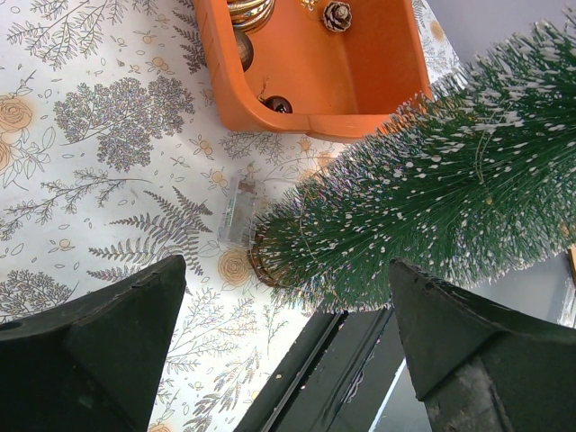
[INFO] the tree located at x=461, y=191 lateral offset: 3.1 inches to the right
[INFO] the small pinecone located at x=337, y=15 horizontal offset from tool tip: 2.5 inches to the right
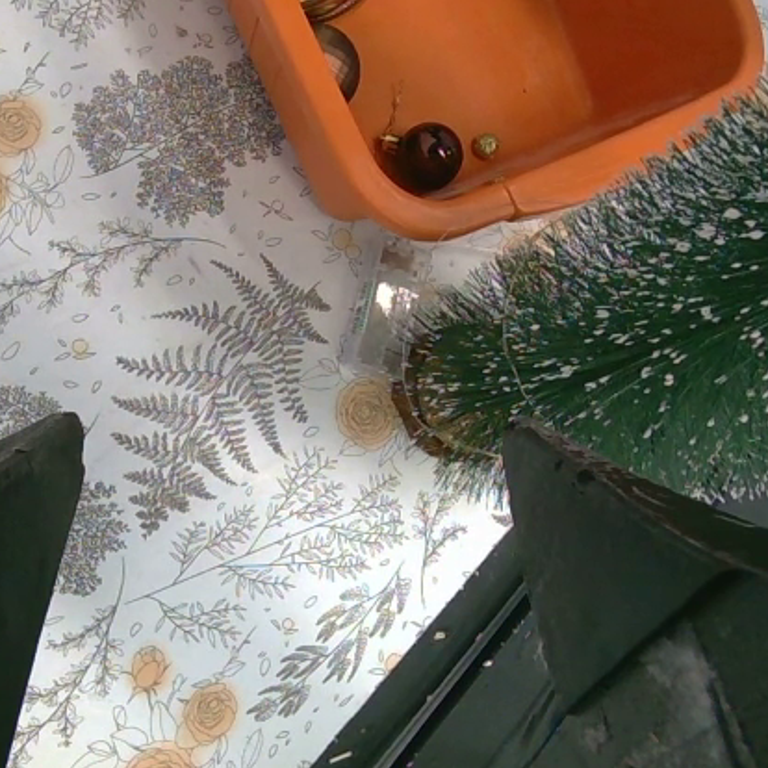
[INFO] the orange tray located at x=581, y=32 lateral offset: 7.3 inches to the right
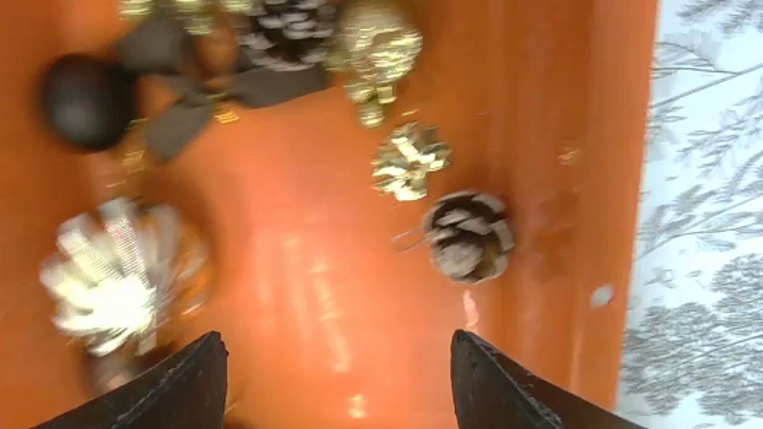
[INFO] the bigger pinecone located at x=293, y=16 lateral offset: 0.7 inches to the left
